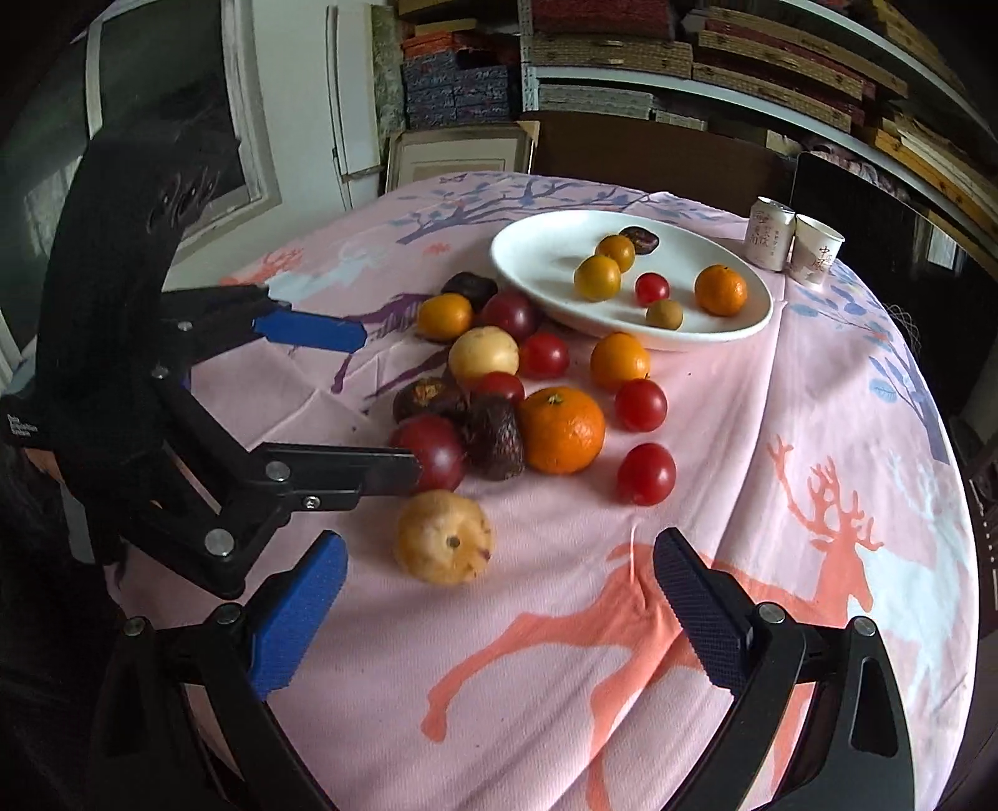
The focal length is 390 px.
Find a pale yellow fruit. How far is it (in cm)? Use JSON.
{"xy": [445, 533], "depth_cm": 14.1}
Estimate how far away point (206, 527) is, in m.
0.07
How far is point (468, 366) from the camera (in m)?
0.23
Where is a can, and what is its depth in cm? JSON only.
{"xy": [771, 221], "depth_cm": 33.6}
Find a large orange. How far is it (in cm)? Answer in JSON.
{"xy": [562, 426], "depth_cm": 17.5}
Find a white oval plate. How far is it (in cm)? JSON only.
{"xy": [538, 251], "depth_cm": 35.4}
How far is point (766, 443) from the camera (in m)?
0.20
